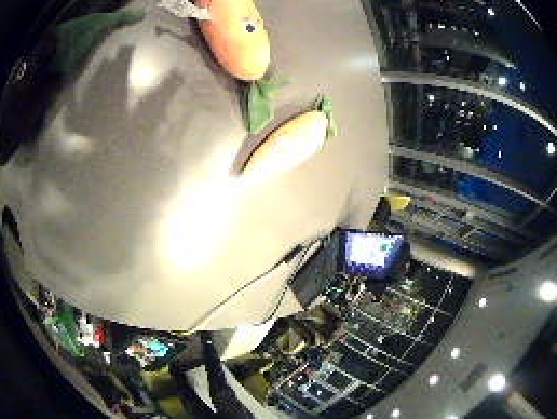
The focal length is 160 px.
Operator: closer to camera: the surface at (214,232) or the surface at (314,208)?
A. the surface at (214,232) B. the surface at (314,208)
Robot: A
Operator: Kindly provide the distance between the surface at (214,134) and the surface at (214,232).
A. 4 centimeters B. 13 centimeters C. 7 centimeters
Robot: B
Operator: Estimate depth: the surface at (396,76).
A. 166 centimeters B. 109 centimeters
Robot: B
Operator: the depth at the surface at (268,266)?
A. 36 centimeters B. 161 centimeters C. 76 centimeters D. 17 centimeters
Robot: A
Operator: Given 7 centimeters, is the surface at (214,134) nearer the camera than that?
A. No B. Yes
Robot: A
